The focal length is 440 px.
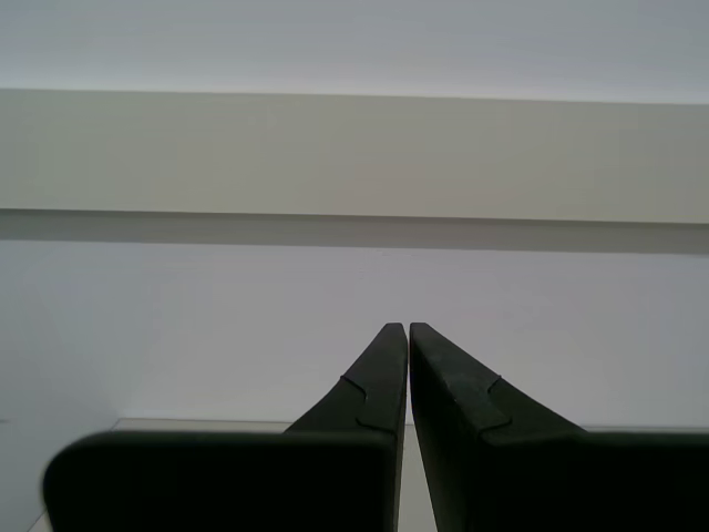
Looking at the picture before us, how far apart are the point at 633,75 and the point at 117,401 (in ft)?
2.320

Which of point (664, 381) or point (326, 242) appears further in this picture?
point (664, 381)

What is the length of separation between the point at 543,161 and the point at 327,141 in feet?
0.706

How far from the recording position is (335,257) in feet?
1.639

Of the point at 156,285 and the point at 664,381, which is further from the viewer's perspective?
the point at 664,381

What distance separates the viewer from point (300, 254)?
0.497m

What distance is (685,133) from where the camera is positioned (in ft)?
1.387

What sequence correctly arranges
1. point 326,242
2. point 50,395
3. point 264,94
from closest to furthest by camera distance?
point 264,94
point 326,242
point 50,395

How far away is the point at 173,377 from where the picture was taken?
0.556 metres

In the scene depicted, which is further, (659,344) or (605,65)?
(659,344)

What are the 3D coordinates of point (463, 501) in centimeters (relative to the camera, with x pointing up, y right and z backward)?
(-3.4, 1.5, -6.4)

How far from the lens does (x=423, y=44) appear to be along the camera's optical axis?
0.416 metres

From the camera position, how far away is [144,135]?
1.366 ft

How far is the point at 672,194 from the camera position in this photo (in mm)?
446

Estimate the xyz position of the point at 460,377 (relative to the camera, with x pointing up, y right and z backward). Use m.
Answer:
(-0.018, 0.017, -0.074)

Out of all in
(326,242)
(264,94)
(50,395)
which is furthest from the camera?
(50,395)

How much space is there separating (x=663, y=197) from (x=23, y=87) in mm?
650

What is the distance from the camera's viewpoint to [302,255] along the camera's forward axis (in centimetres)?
49.7

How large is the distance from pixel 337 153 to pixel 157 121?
0.567 ft

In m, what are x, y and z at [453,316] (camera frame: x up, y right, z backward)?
(-0.055, 0.110, -0.527)

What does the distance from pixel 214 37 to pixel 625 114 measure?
0.401 metres

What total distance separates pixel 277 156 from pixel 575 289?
37.5cm

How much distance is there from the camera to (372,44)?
416mm
